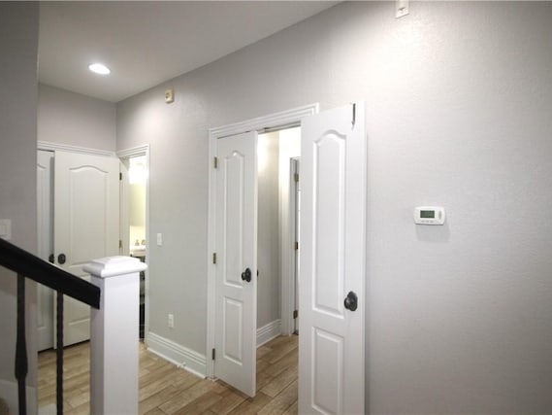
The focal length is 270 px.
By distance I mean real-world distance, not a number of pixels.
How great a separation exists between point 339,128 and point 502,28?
34.2 inches

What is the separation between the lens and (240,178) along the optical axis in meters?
2.25

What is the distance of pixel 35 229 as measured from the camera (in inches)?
67.8

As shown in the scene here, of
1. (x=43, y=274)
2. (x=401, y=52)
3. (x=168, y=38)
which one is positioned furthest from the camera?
(x=168, y=38)

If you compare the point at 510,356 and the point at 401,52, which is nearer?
the point at 510,356

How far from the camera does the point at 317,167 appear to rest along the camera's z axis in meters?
1.71

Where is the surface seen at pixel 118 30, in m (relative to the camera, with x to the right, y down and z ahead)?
(-1.15, -1.30, 2.08)

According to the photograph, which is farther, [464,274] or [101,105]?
[101,105]

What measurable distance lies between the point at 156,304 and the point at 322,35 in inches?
118

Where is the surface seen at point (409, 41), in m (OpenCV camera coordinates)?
(0.74, -0.92, 1.49)

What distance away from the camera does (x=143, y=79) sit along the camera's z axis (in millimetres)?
2854

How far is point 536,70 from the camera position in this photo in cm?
118

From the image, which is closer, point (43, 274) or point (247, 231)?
point (43, 274)

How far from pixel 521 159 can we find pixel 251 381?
2284 mm

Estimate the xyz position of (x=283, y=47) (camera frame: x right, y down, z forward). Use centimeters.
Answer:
(6, -117, 202)

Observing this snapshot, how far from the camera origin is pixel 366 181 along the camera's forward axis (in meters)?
1.60

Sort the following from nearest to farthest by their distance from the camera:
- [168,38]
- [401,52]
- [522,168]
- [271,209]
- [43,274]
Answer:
[43,274] < [522,168] < [401,52] < [168,38] < [271,209]

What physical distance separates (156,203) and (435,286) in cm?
271

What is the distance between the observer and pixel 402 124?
1.52 meters

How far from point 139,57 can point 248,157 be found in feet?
4.41

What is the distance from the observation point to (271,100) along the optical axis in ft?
6.85

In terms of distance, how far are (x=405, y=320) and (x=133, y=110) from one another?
3463mm

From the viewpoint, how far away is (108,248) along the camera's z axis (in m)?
3.43
